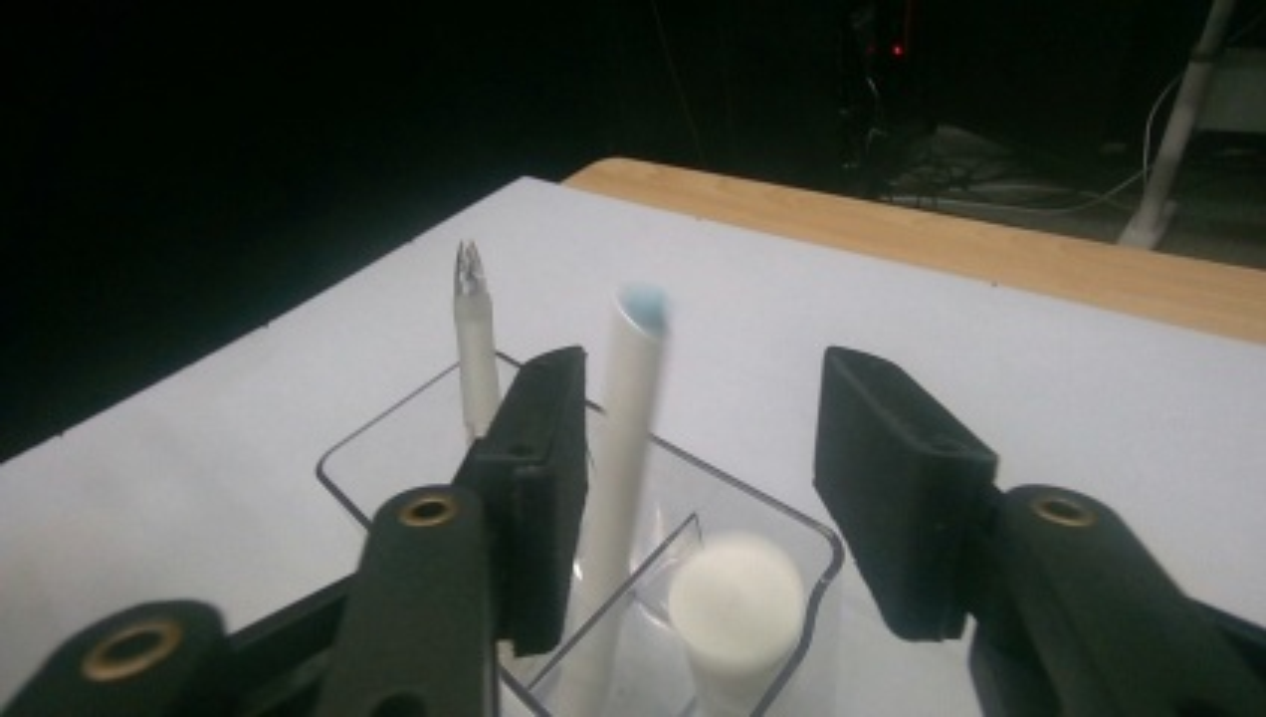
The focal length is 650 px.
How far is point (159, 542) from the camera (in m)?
0.305
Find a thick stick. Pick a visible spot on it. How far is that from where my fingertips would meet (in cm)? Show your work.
Where the fingertips would meet: at (683, 408), depth: about 11.2 cm
Thick stick: at (733, 596), depth: about 13.9 cm
Ahead = object depth - fingertip depth = 13.9 - 11.2 = 2.7 cm
Right of the fingertips: about 1.3 cm
Down from the fingertips: about 4.3 cm
Straight-line distance = sqrt(ahead^2 + right^2 + down^2) = sqrt(2.7^2 + 1.3^2 + 4.3^2) = 5.2 cm
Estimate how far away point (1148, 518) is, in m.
0.230
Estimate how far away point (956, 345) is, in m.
0.315
